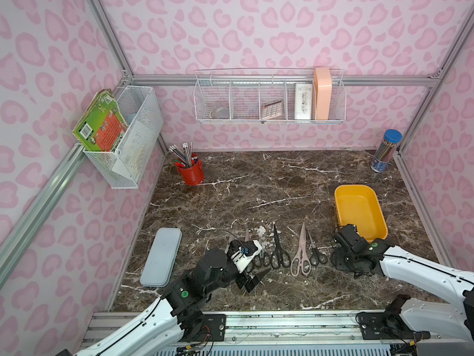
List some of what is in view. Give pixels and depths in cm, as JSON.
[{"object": "all black scissors", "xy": [280, 257], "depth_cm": 89.2}, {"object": "black handled steel scissors", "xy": [247, 242], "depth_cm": 77.5}, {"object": "pink kitchen scissors", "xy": [301, 261], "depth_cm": 87.4}, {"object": "tape roll on shelf", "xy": [222, 112], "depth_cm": 97.5}, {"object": "pink case on shelf", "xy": [323, 76], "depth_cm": 83.5}, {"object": "pens in red cup", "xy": [186, 158], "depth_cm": 106.8}]
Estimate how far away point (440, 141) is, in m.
1.011
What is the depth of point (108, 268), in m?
0.858
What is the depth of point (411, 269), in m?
0.530
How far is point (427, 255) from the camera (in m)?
0.890
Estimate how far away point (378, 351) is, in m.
0.713
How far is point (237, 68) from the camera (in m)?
0.959
